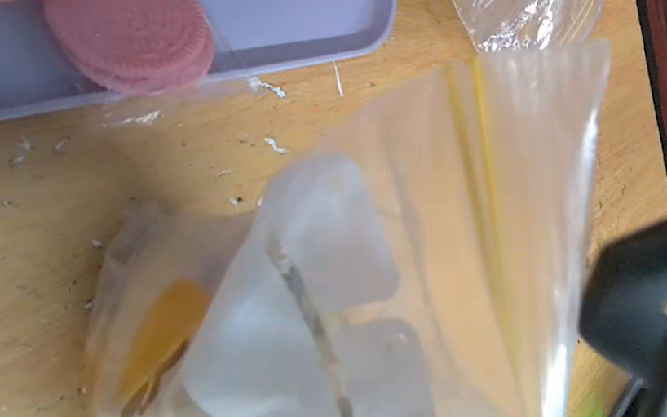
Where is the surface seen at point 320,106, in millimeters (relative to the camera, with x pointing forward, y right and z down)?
(273, -4, -45)

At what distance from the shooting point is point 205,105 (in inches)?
9.57

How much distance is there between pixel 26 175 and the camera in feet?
0.70

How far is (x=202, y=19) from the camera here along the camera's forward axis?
221 millimetres

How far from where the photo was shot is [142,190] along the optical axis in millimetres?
231

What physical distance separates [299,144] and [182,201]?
0.178ft

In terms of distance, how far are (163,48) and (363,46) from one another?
0.320 feet

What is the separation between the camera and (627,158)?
1.542 ft

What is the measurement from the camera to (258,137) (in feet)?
0.84

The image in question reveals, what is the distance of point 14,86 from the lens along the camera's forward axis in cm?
20.6

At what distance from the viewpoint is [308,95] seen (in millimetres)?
270

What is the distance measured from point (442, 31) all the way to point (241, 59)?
12.8cm

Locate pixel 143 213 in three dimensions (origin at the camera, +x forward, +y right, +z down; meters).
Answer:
(0.231, -0.062, 0.001)

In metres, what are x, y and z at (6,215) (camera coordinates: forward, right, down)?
(0.211, -0.092, 0.001)

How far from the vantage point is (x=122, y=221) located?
0.748 feet
